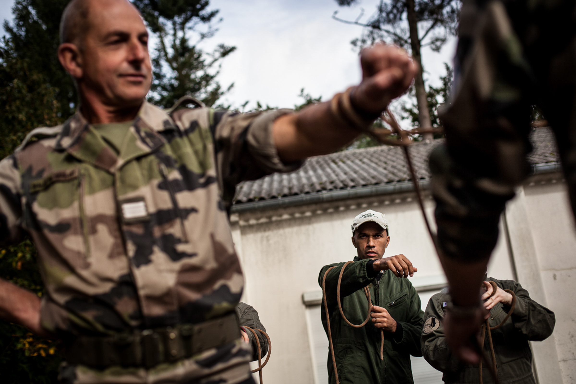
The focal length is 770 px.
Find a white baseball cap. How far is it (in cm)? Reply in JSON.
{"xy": [370, 217], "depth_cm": 409.3}
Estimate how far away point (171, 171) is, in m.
2.105
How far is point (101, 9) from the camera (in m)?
2.150
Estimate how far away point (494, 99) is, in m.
1.793
